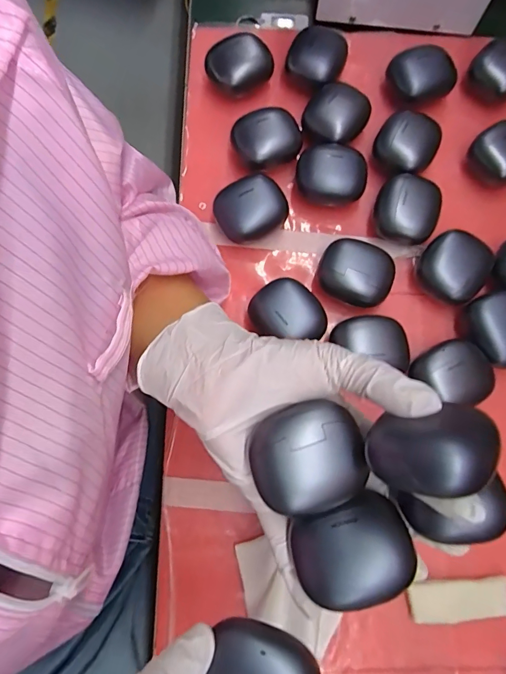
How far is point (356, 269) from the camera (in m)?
0.300
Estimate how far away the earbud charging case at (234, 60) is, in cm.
36.1
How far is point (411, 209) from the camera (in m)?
0.315
